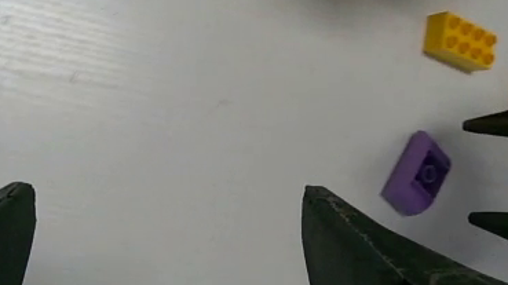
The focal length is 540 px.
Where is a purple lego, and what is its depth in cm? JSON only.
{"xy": [420, 172], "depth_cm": 41.8}
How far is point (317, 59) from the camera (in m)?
0.40
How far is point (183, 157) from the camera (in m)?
0.35
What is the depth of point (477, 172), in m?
0.48
